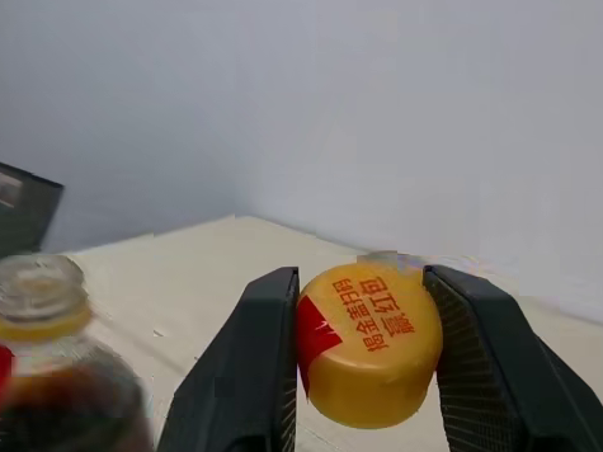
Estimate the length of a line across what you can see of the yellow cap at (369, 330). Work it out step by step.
Real size ≈ 2.9 cm
Endpoints: (369, 262), (369, 428)
Size in the image = 428 - 262 = 166 px
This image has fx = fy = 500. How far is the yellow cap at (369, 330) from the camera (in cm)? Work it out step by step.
Distance = focal length · real size / size in the image = 500 · 2.9 / 166 = 8.7 cm
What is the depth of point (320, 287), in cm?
9.0
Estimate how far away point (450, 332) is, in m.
0.082
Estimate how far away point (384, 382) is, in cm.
7.7
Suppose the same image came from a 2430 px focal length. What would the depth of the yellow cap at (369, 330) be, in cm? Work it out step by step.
Distance = focal length · real size / size in the image = 2430 · 2.9 / 166 = 42.5 cm
